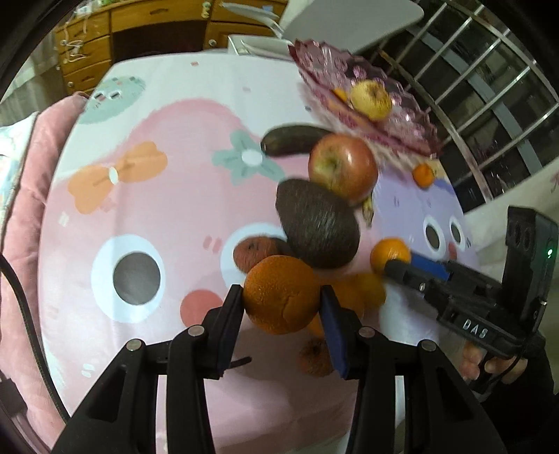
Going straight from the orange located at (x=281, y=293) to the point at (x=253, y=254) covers 4.7 cm.
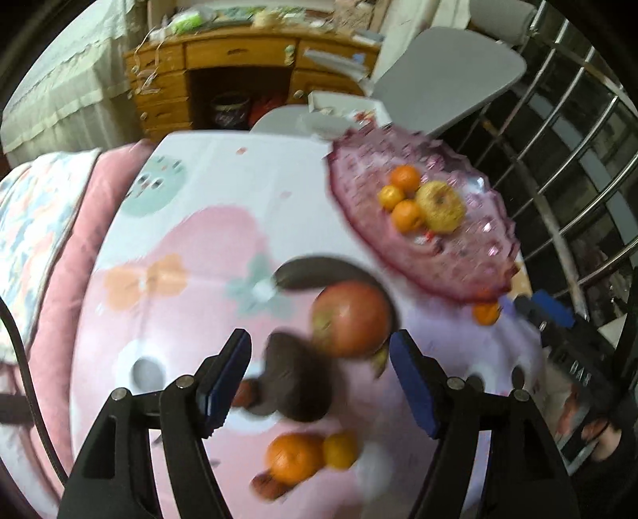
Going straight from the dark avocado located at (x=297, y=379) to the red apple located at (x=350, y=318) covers 6.0 cm.
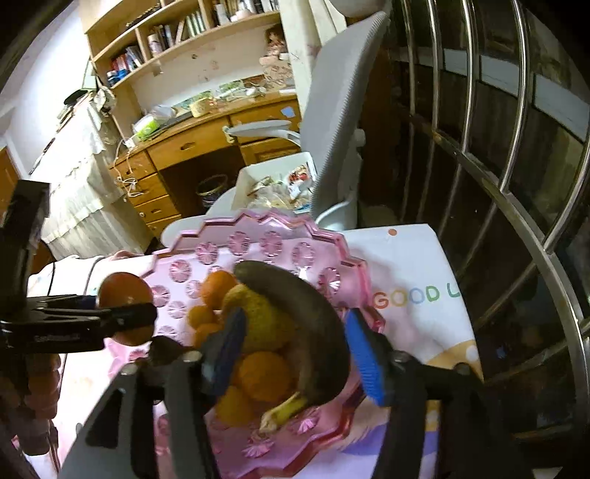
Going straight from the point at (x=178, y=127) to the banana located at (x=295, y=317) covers 112.8 cm.
